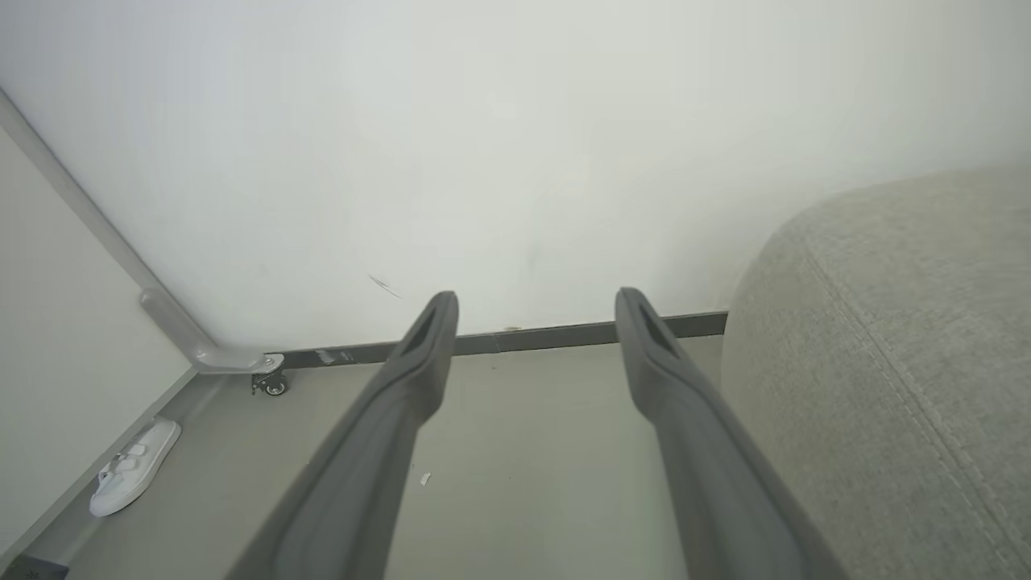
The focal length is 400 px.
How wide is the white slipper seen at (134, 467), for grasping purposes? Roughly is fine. approximately 7 cm
